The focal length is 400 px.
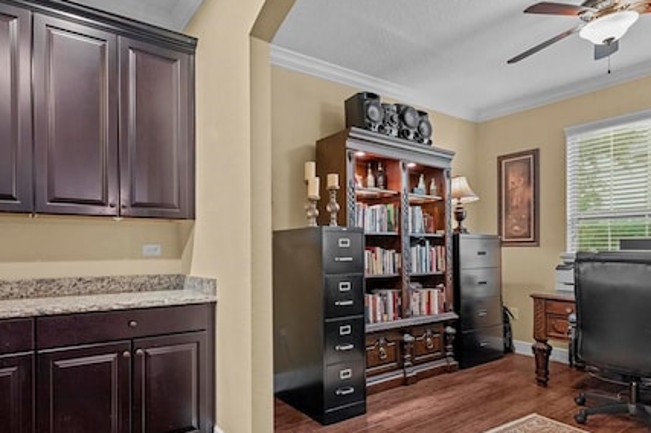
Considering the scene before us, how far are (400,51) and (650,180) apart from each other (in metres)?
2.56

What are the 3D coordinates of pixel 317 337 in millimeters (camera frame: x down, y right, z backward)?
(858, -68, -2772)

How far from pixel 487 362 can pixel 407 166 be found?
2138mm

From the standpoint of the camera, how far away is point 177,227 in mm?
2774

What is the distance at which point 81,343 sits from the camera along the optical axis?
72.6 inches

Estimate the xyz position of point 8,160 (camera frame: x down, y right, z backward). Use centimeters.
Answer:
(-29, -165, -192)

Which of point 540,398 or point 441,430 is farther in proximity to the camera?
point 540,398

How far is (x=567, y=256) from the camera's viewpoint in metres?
4.07

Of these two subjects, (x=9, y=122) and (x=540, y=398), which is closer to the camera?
(x=9, y=122)

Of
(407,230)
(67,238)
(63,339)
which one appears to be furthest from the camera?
(407,230)

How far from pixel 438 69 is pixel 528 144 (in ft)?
5.07

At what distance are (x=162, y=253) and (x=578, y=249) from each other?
13.2ft

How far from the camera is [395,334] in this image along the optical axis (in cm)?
350

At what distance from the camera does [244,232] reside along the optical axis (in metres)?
2.01

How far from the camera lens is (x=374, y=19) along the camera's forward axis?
3.08 meters

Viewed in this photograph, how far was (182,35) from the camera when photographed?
2.51m

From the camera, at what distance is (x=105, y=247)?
8.10ft

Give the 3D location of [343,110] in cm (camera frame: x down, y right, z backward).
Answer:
(-99, 14, -395)

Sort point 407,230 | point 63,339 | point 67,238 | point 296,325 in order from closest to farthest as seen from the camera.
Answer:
point 63,339 < point 67,238 < point 296,325 < point 407,230

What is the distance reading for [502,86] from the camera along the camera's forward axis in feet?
14.6

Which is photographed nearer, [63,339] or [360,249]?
[63,339]

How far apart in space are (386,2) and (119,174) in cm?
210

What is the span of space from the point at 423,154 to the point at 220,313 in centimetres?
249
